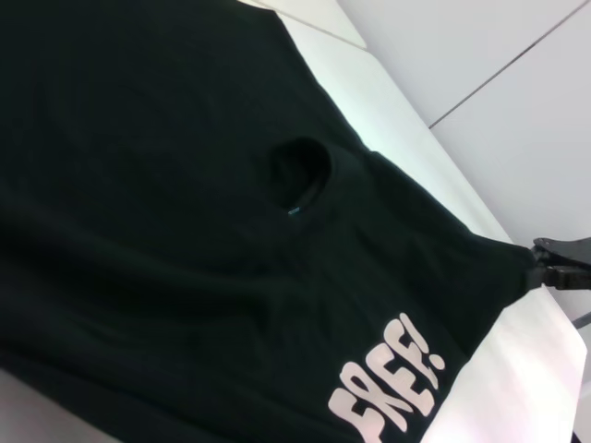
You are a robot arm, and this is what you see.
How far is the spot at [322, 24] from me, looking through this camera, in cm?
82.7 centimeters

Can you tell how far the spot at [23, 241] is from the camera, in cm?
23.4 centimeters

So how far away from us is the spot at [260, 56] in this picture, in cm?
53.6 centimeters

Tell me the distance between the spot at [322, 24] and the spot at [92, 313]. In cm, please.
68.5 centimeters

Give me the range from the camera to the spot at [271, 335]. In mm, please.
315 millimeters

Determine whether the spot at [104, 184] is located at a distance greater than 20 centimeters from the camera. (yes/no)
yes

